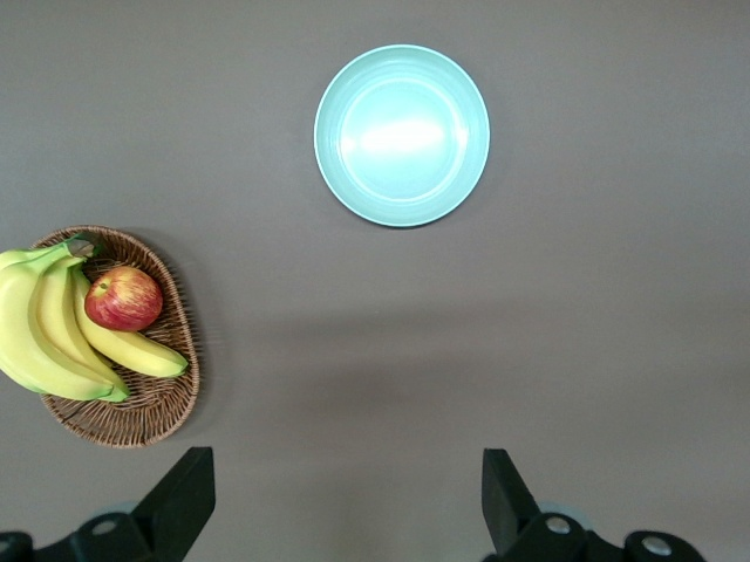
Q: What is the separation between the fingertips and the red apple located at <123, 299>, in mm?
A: 429 mm
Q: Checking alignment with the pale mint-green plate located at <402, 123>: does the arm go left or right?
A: right
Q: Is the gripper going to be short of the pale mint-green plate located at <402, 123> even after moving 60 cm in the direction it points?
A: nope
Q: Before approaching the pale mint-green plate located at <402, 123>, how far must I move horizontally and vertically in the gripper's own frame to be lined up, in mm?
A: 37 mm right / 218 mm up
